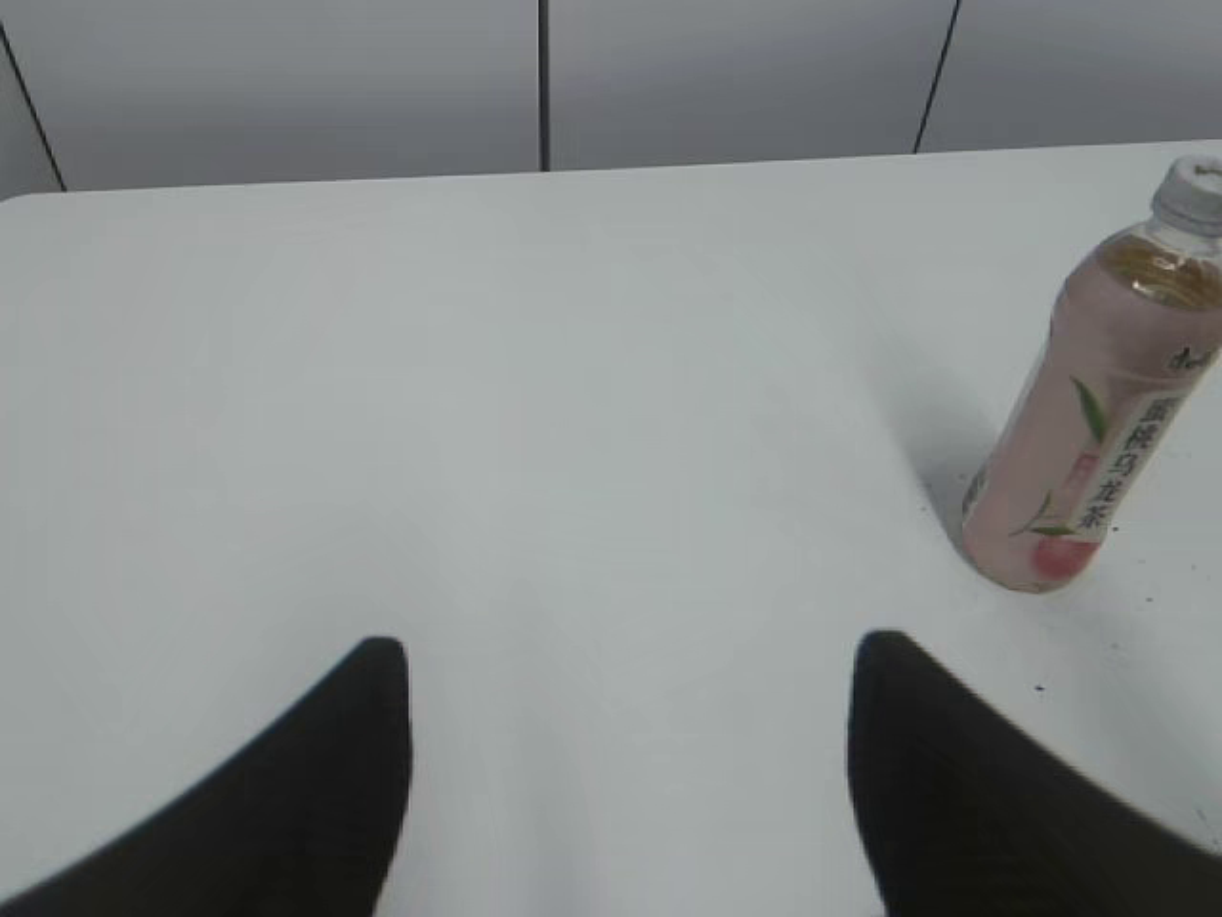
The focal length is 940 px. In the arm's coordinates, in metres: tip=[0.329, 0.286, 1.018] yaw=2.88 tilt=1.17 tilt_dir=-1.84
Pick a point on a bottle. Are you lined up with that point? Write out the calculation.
Bottle: at (1091, 446)
Spot straight below the gripper: below the picture
Gap right in the picture ≈ 0.202 m
Gap up in the picture ≈ 0.220 m
Picture right, in the arm's axes = (cos(yaw), sin(yaw)) = (cos(2.88), sin(2.88)) = (-0.966, 0.259)
Picture up, in the arm's axes = (-sin(yaw), cos(yaw)) = (-0.259, -0.966)
Move = gap right · picture right + gap up · picture up = 0.202 · (-0.966, 0.259) + 0.220 · (-0.259, -0.966) = (-0.252, -0.160) m
Target = tip + move = (0.329, 0.286) + (-0.252, -0.160) = (0.077, 0.126) m
Length of the move = √((-0.252)² + (-0.160)²) = 0.299 m
Lined up (within 0.02 m)? 0.299 ≥ 0.02, so no
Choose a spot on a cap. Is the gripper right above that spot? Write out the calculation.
Cap: at (1192, 193)
Spot straight below the gripper: below the picture
Gap right in the picture ≈ 0.206 m
Gap up in the picture ≈ 0.243 m
Picture right, in the arm's axes = (cos(yaw), sin(yaw)) = (cos(2.88), sin(2.88)) = (-0.966, 0.259)
Picture up, in the arm's axes = (-sin(yaw), cos(yaw)) = (-0.259, -0.966)
Move = gap right · picture right + gap up · picture up = 0.206 · (-0.966, 0.259) + 0.243 · (-0.259, -0.966) = (-0.262, -0.181) m
Target = tip + move = (0.329, 0.286) + (-0.262, -0.181) = (0.067, 0.105) m
Length of the move = √((-0.262)² + (-0.181)²) = 0.318 m
Lined up (within 0.02 m)? 0.318 ≥ 0.02, so no
